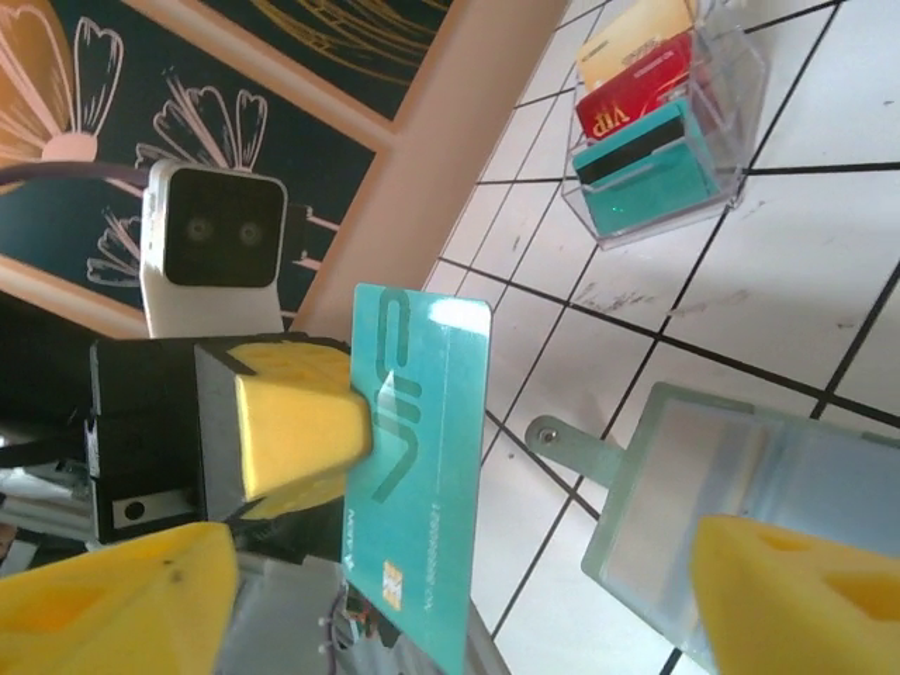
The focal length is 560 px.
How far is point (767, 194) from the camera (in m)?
0.28
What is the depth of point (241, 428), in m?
0.15
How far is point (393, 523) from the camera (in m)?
0.14
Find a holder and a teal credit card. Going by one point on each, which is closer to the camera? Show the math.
Holder: at (667, 172), depth ~ 31.3 cm
Teal credit card: at (419, 343), depth ~ 12.7 cm
Comparison: 12.7 < 31.3
Closer to the camera: teal credit card
